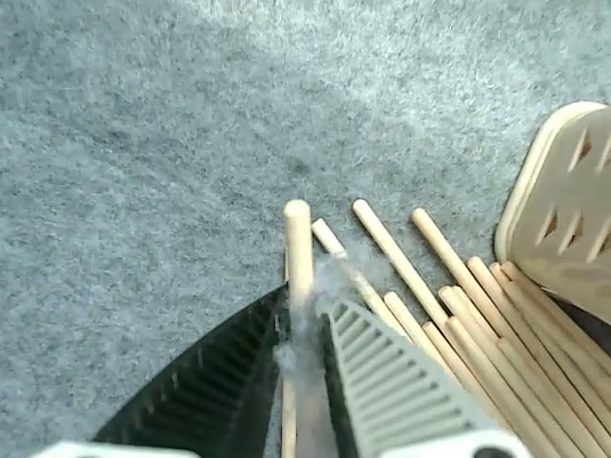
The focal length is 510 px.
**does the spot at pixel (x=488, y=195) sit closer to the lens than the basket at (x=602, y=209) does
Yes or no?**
no

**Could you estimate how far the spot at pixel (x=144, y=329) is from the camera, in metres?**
0.204 metres

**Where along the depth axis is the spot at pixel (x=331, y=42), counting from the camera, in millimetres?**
190 millimetres

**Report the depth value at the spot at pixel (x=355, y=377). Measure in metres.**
0.098 metres

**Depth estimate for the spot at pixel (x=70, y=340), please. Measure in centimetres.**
20.4 centimetres

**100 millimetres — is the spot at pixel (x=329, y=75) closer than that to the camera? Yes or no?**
no

